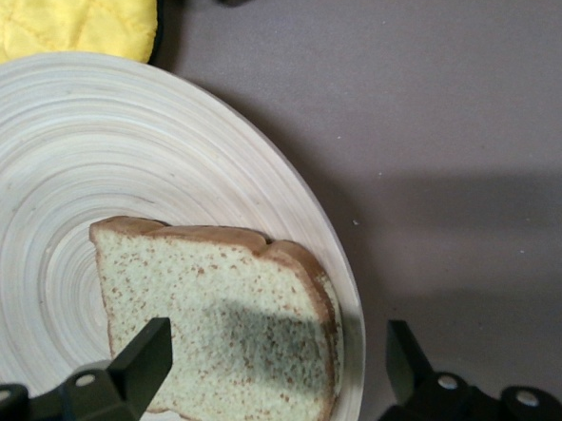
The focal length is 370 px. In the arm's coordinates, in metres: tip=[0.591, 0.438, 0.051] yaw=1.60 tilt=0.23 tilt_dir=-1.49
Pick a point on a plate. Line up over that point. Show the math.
Plate: pixel (106, 136)
Where the gripper would land: (282, 327)
Gap right in the picture: about -0.104 m
Gap up in the picture: about 0.087 m
Picture right, in the arm's axes = (cos(yaw), sin(yaw)) = (cos(1.60), sin(1.60)) = (-0.029, 1.000)
Picture up, in the arm's axes = (-sin(yaw), cos(yaw)) = (-1.000, -0.029)
Move = gap right * picture right + gap up * picture up = -0.104 * (-0.029, 1.000) + 0.087 * (-1.000, -0.029) = (-0.084, -0.107) m
Goal = tip + move = (0.591, 0.438) + (-0.084, -0.107) = (0.507, 0.331) m
Length of the move = sqrt((-0.084)^2 + (-0.107)^2) = 0.136 m
Lined up to begin with (within 0.02 m)? 0.136 >= 0.02, so no
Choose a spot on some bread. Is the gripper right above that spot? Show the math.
Bread: pixel (250, 304)
Where the gripper would land: (282, 327)
Gap right in the picture: about -0.016 m
Gap up in the picture: about 0.008 m
Picture right, in the arm's axes = (cos(yaw), sin(yaw)) = (cos(1.60), sin(1.60)) = (-0.029, 1.000)
Picture up, in the arm's axes = (-sin(yaw), cos(yaw)) = (-1.000, -0.029)
Move = gap right * picture right + gap up * picture up = -0.016 * (-0.029, 1.000) + 0.008 * (-1.000, -0.029) = (-0.008, -0.016) m
Goal = tip + move = (0.591, 0.438) + (-0.008, -0.016) = (0.583, 0.422) m
Length of the move = sqrt((-0.008)^2 + (-0.016)^2) = 0.018 m
Lined up (within 0.02 m)? 0.018 < 0.02, so yes
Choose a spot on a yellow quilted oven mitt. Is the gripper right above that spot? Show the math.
Yellow quilted oven mitt: pixel (91, 8)
Where the gripper would land: (282, 327)
Gap right in the picture: about -0.104 m
Gap up in the picture: about 0.152 m
Picture right, in the arm's axes = (cos(yaw), sin(yaw)) = (cos(1.60), sin(1.60)) = (-0.029, 1.000)
Picture up, in the arm's axes = (-sin(yaw), cos(yaw)) = (-1.000, -0.029)
Move = gap right * picture right + gap up * picture up = -0.104 * (-0.029, 1.000) + 0.152 * (-1.000, -0.029) = (-0.149, -0.108) m
Goal = tip + move = (0.591, 0.438) + (-0.149, -0.108) = (0.442, 0.330) m
Length of the move = sqrt((-0.149)^2 + (-0.108)^2) = 0.184 m
Lined up (within 0.02 m)? 0.184 >= 0.02, so no
